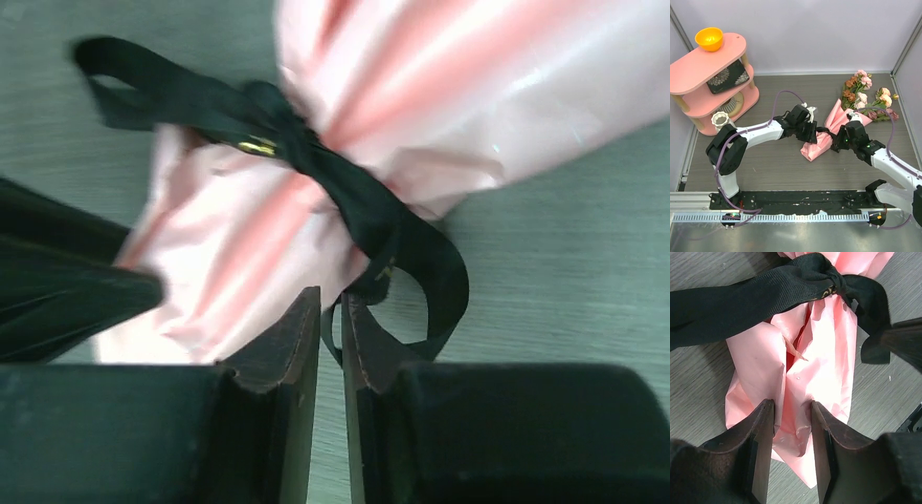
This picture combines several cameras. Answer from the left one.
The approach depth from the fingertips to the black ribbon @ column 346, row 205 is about 3.0 centimetres.
